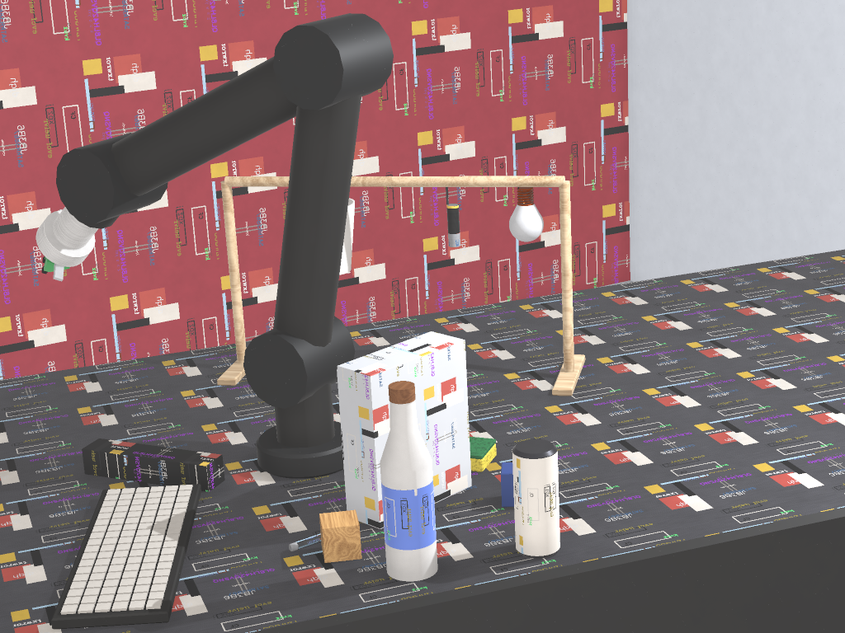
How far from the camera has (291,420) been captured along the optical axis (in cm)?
214.2

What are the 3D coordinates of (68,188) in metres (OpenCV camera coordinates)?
(-0.484, -0.176, 2.172)

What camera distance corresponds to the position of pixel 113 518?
6.585 ft

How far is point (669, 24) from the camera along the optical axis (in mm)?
5628

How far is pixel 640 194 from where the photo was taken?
5.982 m

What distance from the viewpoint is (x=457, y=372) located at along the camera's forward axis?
6.641 feet

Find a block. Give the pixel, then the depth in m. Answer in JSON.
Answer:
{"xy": [340, 536], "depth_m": 1.885}

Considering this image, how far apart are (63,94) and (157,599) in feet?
11.134

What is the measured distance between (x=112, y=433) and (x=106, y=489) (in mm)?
246

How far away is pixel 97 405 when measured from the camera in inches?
96.47

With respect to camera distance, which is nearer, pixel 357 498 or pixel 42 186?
pixel 357 498

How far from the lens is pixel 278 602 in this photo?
180.4 centimetres

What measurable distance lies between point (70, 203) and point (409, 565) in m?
0.733

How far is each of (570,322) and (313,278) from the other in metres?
0.520

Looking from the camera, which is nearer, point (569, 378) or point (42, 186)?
point (569, 378)

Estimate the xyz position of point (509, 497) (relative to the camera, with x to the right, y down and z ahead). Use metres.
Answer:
(0.110, 0.230, 2.012)

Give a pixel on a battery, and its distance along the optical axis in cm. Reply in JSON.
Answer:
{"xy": [453, 225], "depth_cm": 241.5}

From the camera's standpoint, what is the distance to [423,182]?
2.407 m

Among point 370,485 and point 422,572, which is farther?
point 370,485
